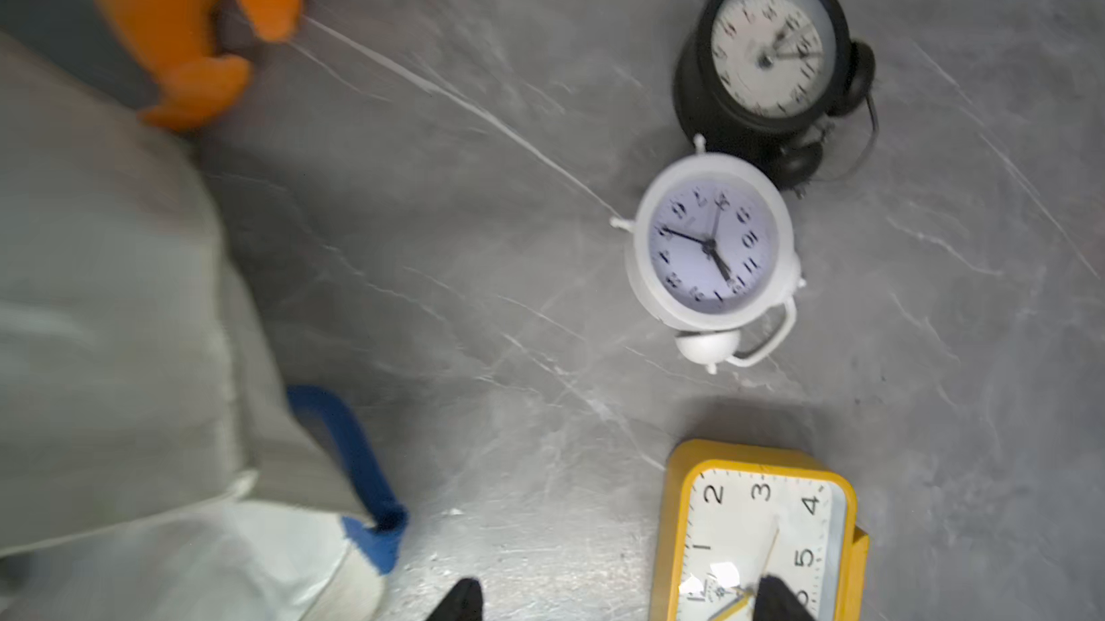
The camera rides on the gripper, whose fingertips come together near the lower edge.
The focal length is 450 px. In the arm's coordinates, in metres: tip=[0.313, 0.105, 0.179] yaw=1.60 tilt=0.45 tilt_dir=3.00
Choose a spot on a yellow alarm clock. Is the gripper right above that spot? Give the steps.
Yellow alarm clock: pixel (723, 527)
Going straight down, the gripper lands at: (584, 432)
Error right in the picture: about 0.070 m
Error up in the picture: about -0.039 m
Picture right, in the arm's axes = (cos(yaw), sin(yaw)) = (cos(1.60), sin(1.60)) = (-0.029, 1.000)
Picture up, in the arm's axes = (-sin(yaw), cos(yaw)) = (-1.000, -0.029)
Move = error right * picture right + error up * picture up = 0.070 * (-0.029, 1.000) + (-0.039) * (-1.000, -0.029) = (0.037, 0.071) m
Goal = tip + move = (0.313, 0.105) + (0.037, 0.071) = (0.350, 0.176) m
Distance to move = sqrt(0.037^2 + 0.071^2) = 0.080 m
Lined up (within 0.02 m)? 0.080 >= 0.02, so no
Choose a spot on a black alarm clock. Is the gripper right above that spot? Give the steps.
Black alarm clock: pixel (774, 45)
Going straight down, the gripper lands at: (584, 432)
Error right in the picture: about 0.087 m
Error up in the picture: about 0.183 m
Picture right, in the arm's axes = (cos(yaw), sin(yaw)) = (cos(1.60), sin(1.60)) = (-0.029, 1.000)
Picture up, in the arm's axes = (-sin(yaw), cos(yaw)) = (-1.000, -0.029)
Move = error right * picture right + error up * picture up = 0.087 * (-0.029, 1.000) + 0.183 * (-1.000, -0.029) = (-0.186, 0.082) m
Goal = tip + move = (0.313, 0.105) + (-0.186, 0.082) = (0.127, 0.187) m
Distance to move = sqrt((-0.186)^2 + 0.082^2) = 0.203 m
Lined up (within 0.02 m)? 0.203 >= 0.02, so no
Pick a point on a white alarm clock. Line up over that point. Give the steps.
White alarm clock: pixel (713, 249)
Going straight down, the gripper lands at: (584, 432)
Error right in the picture: about 0.064 m
Error up in the picture: about 0.094 m
Picture right, in the arm's axes = (cos(yaw), sin(yaw)) = (cos(1.60), sin(1.60)) = (-0.029, 1.000)
Picture up, in the arm's axes = (-sin(yaw), cos(yaw)) = (-1.000, -0.029)
Move = error right * picture right + error up * picture up = 0.064 * (-0.029, 1.000) + 0.094 * (-1.000, -0.029) = (-0.096, 0.061) m
Goal = tip + move = (0.313, 0.105) + (-0.096, 0.061) = (0.217, 0.166) m
Distance to move = sqrt((-0.096)^2 + 0.061^2) = 0.114 m
Lined up before the move (within 0.02 m)? 0.114 >= 0.02, so no
